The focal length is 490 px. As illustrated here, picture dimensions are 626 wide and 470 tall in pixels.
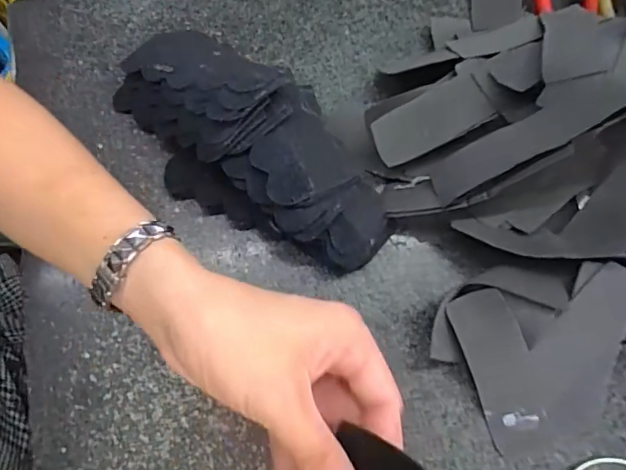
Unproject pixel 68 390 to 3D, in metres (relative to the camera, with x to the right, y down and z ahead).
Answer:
(-0.153, 0.097, 0.286)

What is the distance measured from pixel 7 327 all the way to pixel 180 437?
0.208 metres

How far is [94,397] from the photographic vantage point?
0.287 meters

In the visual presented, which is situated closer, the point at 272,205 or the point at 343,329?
the point at 343,329

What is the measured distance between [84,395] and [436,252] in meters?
0.244

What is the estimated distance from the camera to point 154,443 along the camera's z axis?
0.286 meters

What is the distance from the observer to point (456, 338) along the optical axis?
0.310m

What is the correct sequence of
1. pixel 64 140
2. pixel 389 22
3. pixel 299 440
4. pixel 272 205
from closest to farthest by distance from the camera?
pixel 299 440 < pixel 64 140 < pixel 272 205 < pixel 389 22

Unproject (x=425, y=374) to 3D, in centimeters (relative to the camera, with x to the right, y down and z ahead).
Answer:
(6.8, 8.7, 31.9)

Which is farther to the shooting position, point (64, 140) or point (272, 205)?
point (272, 205)

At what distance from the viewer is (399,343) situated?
0.323m

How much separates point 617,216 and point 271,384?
0.241 meters

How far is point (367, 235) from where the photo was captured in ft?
1.033

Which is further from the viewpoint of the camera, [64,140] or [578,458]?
[578,458]

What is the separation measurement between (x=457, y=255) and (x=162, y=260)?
20.4 centimetres

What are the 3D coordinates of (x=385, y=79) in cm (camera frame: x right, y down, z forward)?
(5.0, -11.1, 36.4)

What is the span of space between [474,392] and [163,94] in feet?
0.890

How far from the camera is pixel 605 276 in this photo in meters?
0.303

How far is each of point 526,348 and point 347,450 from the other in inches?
5.72

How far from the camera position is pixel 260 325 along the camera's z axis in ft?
0.660

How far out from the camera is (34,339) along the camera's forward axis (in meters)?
0.292

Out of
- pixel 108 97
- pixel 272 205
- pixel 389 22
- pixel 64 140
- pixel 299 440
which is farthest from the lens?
pixel 389 22

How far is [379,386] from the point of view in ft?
0.731
